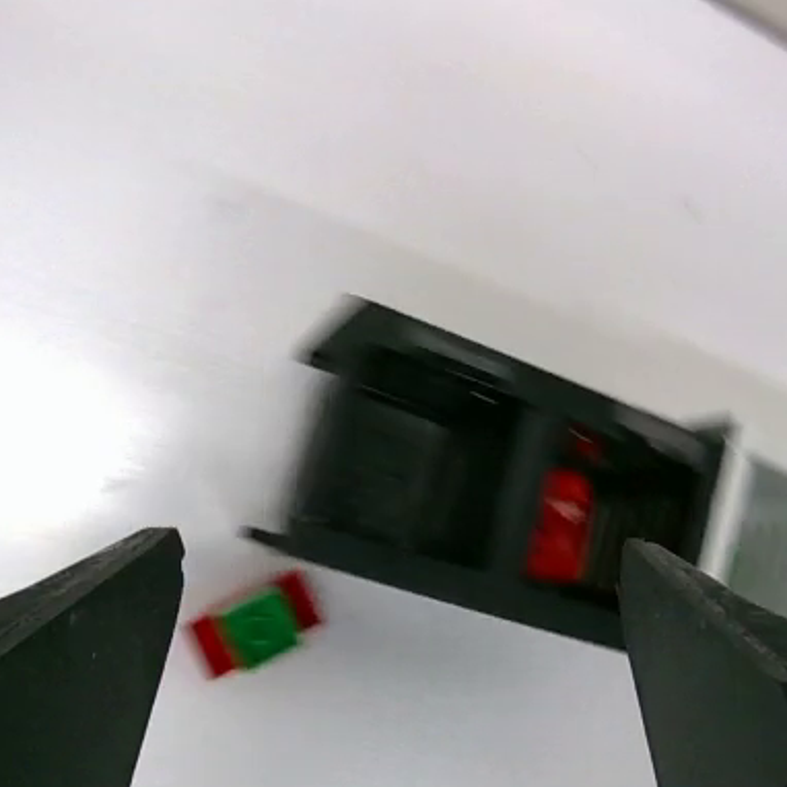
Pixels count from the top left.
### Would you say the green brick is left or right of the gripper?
The green brick? left.

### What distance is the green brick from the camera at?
Around 40.4 cm.

